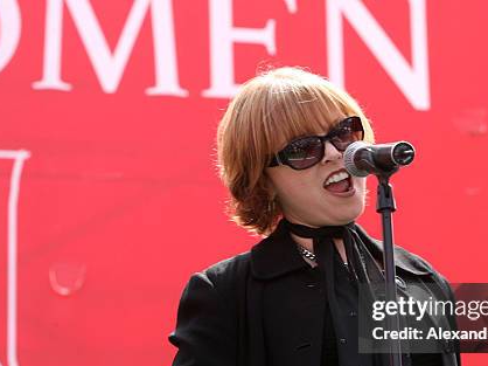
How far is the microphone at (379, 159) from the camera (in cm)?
608.8
